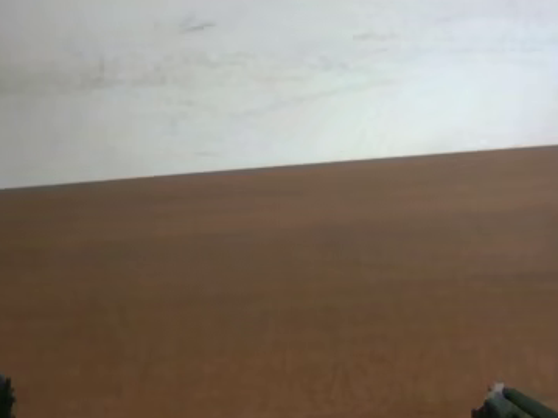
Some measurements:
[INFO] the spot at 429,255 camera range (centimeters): 43.3
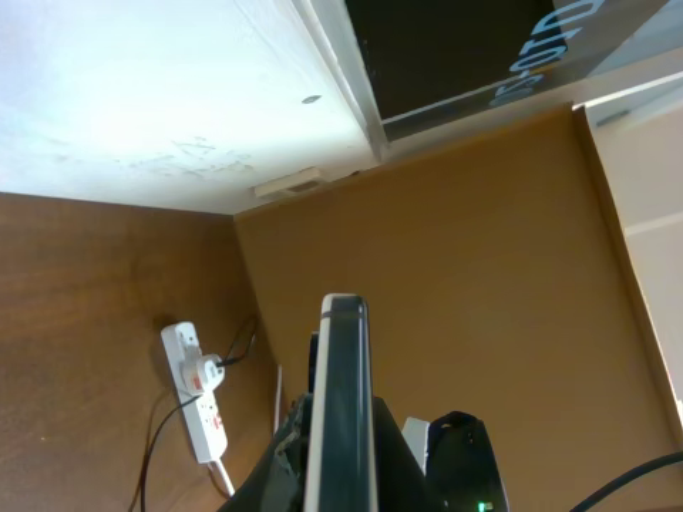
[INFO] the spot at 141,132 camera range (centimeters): 40.6
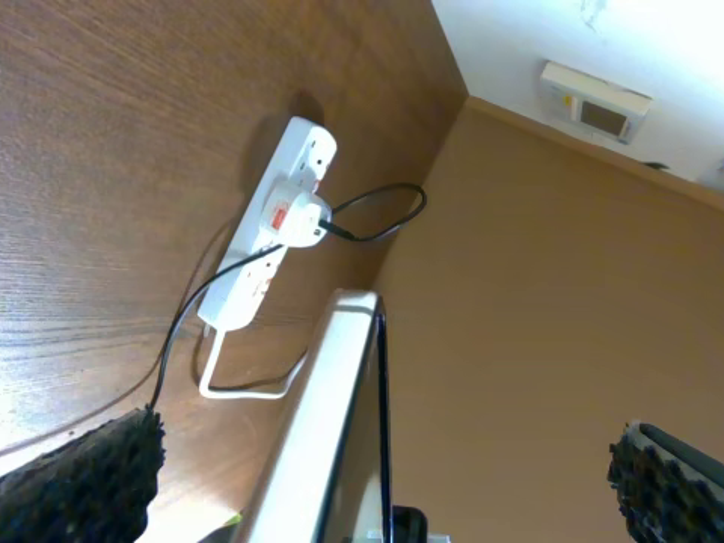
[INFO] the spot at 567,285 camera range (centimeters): 72.0
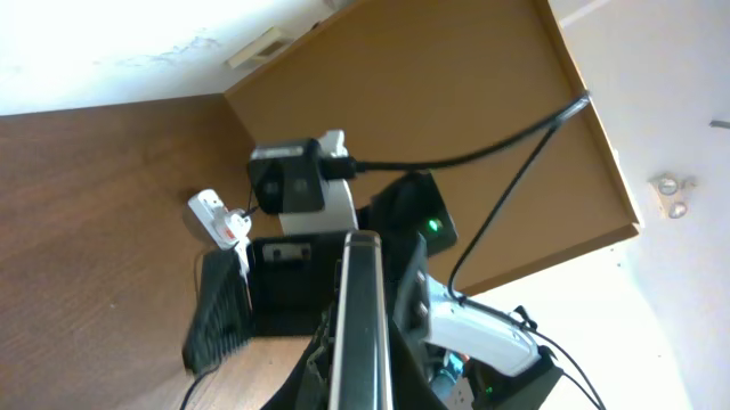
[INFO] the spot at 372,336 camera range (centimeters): 7.2
